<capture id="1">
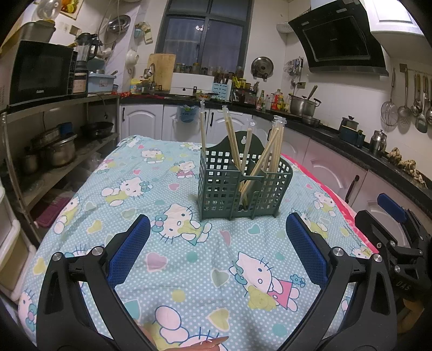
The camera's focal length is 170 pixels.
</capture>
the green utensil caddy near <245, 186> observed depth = 30 cm
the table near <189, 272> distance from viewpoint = 20 cm
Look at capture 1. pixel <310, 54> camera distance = 108 cm
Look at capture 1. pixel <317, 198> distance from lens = 43 cm
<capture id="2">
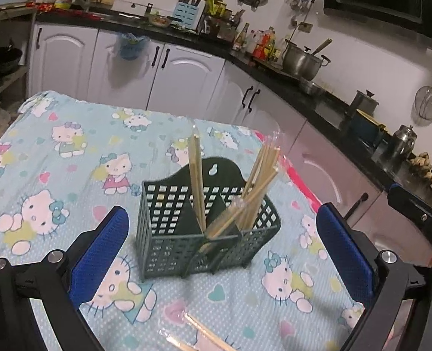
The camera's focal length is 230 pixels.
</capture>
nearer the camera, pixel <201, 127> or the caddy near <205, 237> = the caddy near <205, 237>
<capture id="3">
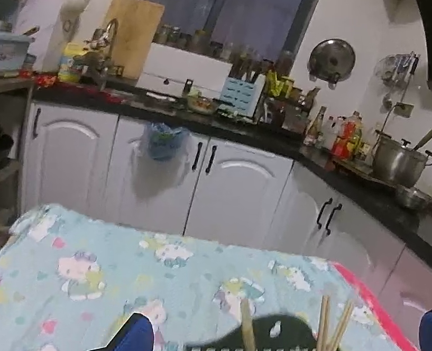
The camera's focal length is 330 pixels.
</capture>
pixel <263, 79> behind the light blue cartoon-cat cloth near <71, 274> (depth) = 142 cm
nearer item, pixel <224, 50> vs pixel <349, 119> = pixel <349, 119>
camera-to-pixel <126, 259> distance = 57 cm
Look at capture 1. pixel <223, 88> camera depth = 181 cm
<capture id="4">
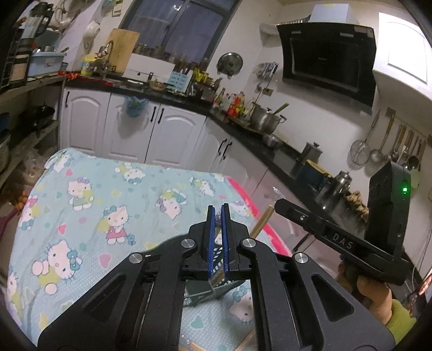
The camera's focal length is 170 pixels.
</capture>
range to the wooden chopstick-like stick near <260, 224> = 18 cm
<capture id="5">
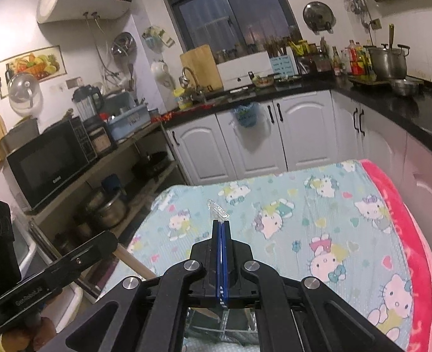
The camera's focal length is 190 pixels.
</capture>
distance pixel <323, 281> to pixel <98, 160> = 106 cm
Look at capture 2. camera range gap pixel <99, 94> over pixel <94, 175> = 84 cm
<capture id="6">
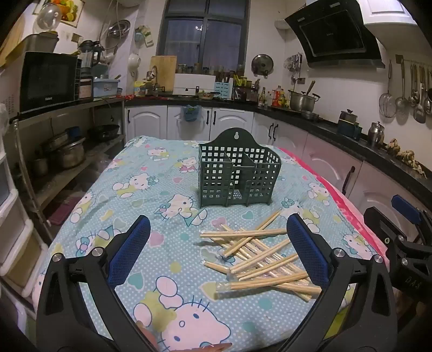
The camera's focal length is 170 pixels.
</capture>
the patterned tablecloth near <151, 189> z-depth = 39 cm
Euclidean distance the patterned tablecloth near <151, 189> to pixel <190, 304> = 29 cm
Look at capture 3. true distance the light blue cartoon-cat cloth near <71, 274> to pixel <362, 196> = 84 cm
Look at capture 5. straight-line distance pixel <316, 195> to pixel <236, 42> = 172 cm
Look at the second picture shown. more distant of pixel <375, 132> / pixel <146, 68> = pixel <146, 68>
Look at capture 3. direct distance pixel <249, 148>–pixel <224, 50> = 78 cm
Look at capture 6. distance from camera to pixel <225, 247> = 26 cm
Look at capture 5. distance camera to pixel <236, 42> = 154 cm
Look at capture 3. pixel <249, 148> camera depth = 145 cm
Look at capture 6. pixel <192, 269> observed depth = 21 cm
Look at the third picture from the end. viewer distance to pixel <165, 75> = 146 cm
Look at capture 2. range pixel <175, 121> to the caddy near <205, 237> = 48 cm
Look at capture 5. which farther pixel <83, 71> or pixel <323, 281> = pixel <83, 71>
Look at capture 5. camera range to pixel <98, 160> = 89 cm
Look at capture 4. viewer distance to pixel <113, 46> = 100 cm
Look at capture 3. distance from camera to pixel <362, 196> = 94 cm
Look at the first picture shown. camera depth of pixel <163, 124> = 139 cm
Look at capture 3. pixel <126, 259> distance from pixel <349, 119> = 145 cm
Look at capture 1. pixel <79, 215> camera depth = 23 cm
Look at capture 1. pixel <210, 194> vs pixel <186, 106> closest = pixel <210, 194>
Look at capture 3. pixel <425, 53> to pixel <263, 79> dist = 98 cm
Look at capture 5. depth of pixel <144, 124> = 133 cm
